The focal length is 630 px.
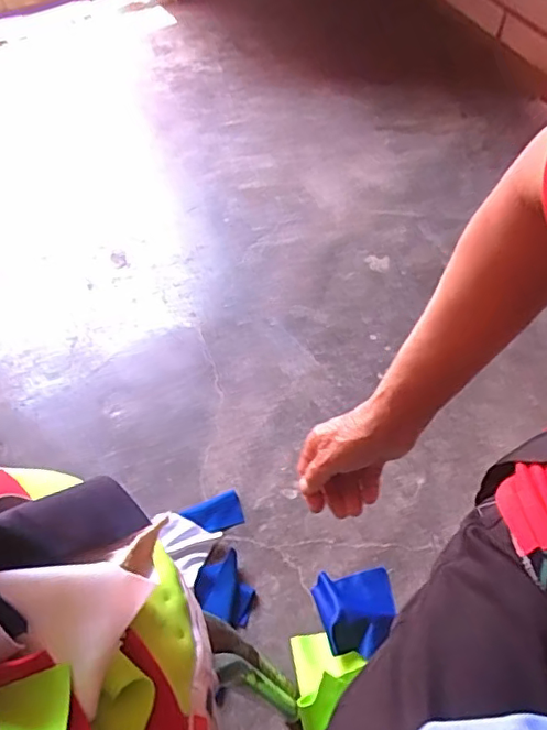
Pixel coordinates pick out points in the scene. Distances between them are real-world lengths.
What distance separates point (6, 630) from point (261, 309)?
0.845 metres

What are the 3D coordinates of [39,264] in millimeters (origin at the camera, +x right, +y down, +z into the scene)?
(-438, -184, 1205)

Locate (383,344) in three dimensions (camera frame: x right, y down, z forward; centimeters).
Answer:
(17.7, -3.2, 102.0)

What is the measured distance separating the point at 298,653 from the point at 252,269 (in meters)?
0.677

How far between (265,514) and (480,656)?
557 millimetres

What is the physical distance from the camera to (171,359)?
1.024 metres

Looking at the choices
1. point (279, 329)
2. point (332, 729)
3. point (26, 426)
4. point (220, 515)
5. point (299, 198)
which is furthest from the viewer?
point (299, 198)

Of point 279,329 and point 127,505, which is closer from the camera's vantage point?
point 127,505

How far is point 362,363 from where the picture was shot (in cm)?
99.3

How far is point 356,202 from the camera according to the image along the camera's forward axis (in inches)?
49.89

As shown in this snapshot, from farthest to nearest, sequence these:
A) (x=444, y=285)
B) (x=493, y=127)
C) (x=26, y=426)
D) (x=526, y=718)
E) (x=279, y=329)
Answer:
(x=493, y=127)
(x=279, y=329)
(x=26, y=426)
(x=444, y=285)
(x=526, y=718)

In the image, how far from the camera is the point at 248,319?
1.073 metres

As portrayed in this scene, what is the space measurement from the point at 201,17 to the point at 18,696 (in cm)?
217.4

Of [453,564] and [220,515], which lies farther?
[220,515]

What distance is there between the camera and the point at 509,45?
1.523m

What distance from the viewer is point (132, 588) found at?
28.3 centimetres

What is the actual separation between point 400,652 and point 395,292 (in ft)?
2.723

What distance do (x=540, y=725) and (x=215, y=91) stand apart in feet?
5.567

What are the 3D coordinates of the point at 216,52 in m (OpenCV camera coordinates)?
(-0.164, -0.895, 1.904)

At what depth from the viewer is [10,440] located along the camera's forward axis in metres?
0.937

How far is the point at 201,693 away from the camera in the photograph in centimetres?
31.6

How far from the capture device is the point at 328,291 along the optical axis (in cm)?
110.8

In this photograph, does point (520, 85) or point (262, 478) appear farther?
point (520, 85)
